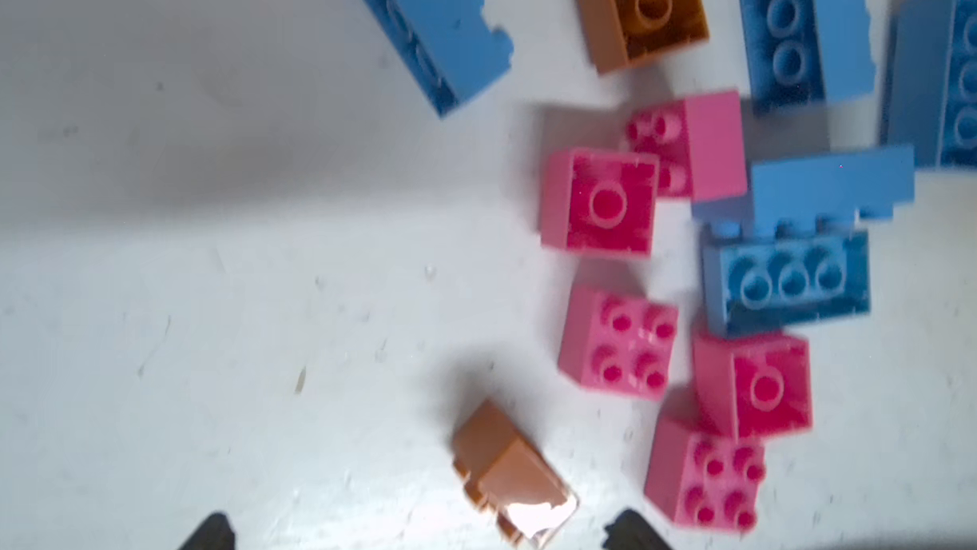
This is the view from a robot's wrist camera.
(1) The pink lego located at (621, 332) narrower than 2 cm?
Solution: No
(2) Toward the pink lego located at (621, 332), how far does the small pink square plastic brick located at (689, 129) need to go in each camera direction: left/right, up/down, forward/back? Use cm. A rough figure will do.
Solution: left by 2, down by 6, forward by 1
